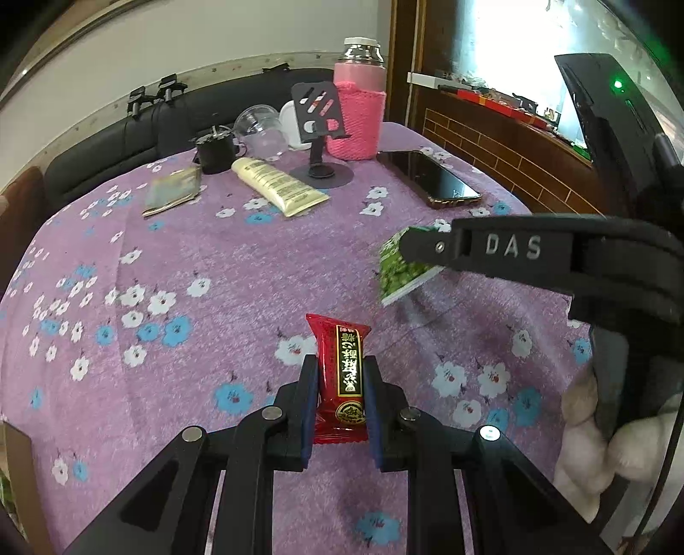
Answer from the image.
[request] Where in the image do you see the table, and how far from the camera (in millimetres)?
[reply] 240,273, 198 mm
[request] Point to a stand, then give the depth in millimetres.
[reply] 318,124, 258 mm
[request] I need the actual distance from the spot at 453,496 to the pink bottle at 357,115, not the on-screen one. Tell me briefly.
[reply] Roughly 365 mm.
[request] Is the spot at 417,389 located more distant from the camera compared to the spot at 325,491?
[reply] Yes.
